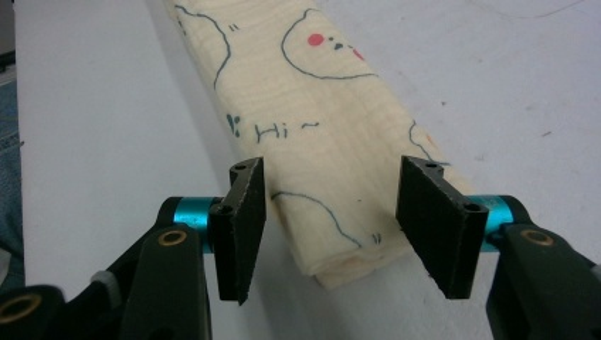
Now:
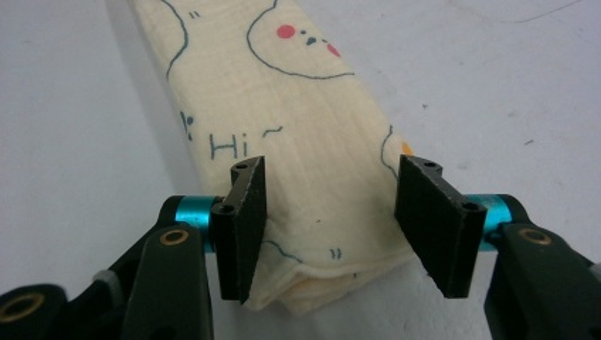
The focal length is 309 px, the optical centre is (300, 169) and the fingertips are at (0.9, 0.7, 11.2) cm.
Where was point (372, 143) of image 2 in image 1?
[393, 138]
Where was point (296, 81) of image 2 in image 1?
[328, 84]
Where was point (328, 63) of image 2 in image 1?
[354, 65]
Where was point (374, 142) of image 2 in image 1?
[396, 137]
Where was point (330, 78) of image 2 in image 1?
[357, 77]
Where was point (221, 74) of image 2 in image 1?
[261, 79]
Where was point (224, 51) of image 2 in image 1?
[262, 59]
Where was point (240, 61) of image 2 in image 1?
[276, 68]
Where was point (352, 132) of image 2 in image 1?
[376, 127]
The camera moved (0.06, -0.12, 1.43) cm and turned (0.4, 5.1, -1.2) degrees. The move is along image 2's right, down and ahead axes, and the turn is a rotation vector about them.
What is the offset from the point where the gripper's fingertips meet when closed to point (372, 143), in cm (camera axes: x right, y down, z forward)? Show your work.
In image 1: (393, 138)
Lens distortion: small
With the camera's turn undone = (393, 138) rotated by (-0.4, -5.1, 1.2) degrees = (364, 142)
Shift in x = 364 - 372 = -8 px, too small to triangulate
Depth: about 10.2 cm
Right of the camera = (x - centre x) * depth / focal length = (372 - 300) * 10.2 / 309 = 2.4 cm
Down from the camera = (y - centre y) * depth / focal length = (143 - 169) * 10.2 / 309 = -0.9 cm
From the fingertips = (right, down, depth) - fingertips = (2.4, -0.9, 10.2) - (0.9, 0.7, 11.2) = (1.5, -1.6, -1.0) cm
Between the fingers? maybe
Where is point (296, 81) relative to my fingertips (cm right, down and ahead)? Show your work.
In image 1: (328, 84)
Lens distortion: small
With the camera's turn undone = (328, 84) rotated by (-0.4, -5.1, 1.2) degrees = (302, 87)
Shift in x = 302 - 296 = 6 px, too small to triangulate
Depth: about 12.0 cm
Right of the camera = (x - centre x) * depth / focal length = (296 - 300) * 12.0 / 309 = -0.2 cm
Down from the camera = (y - centre y) * depth / focal length = (81 - 169) * 12.0 / 309 = -3.4 cm
From the fingertips = (right, down, depth) - fingertips = (-0.2, -3.4, 12.0) - (0.9, 0.7, 11.2) = (-1.1, -4.1, 0.8) cm
Between the fingers? no
